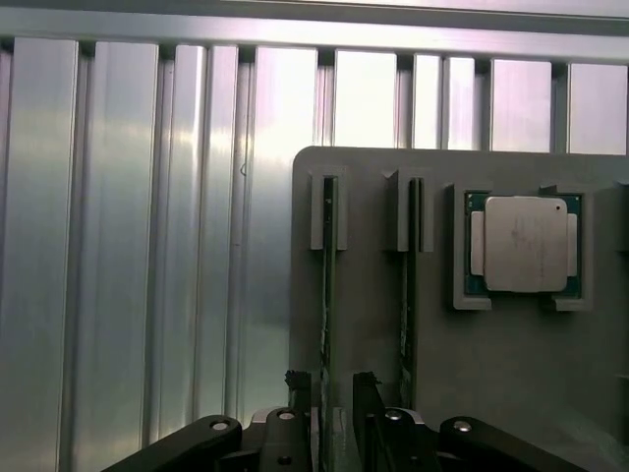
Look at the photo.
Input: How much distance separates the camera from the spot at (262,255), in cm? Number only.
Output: 18.8
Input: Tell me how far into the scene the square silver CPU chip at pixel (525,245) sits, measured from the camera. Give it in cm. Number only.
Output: 17.2
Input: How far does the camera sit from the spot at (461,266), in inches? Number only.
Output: 6.9
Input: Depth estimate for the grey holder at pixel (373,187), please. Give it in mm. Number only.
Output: 185
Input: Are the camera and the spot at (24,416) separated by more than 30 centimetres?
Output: no
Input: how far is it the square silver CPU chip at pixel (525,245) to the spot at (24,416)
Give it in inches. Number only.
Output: 9.8
